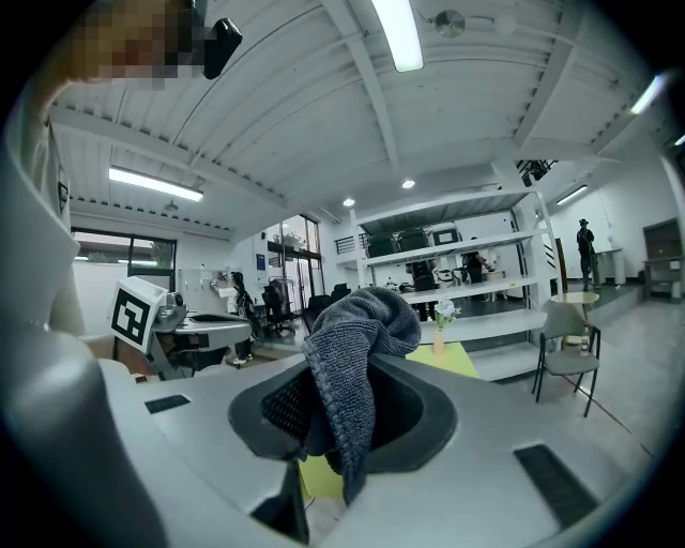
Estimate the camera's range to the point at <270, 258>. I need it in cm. Approximately 492.2 centimetres.
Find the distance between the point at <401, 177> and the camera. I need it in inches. I'd estimate 80.3 inches.
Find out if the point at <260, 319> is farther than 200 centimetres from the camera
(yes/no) Yes.
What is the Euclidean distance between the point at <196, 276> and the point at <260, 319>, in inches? It comes to 76.7 inches.
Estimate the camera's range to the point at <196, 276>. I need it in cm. Close to 242.6 centimetres.
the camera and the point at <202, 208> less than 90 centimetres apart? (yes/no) No.
